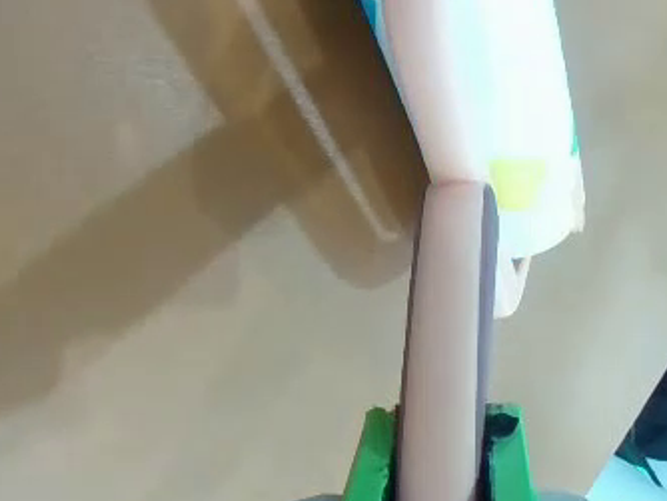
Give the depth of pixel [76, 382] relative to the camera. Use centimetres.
15.4 cm
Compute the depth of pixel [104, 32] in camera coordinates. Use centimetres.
13.4 cm
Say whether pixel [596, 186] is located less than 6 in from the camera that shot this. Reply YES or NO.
NO
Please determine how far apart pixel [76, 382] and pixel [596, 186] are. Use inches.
10.7 in
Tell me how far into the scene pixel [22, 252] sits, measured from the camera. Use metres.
0.135 m
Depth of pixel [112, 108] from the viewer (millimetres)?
140 mm
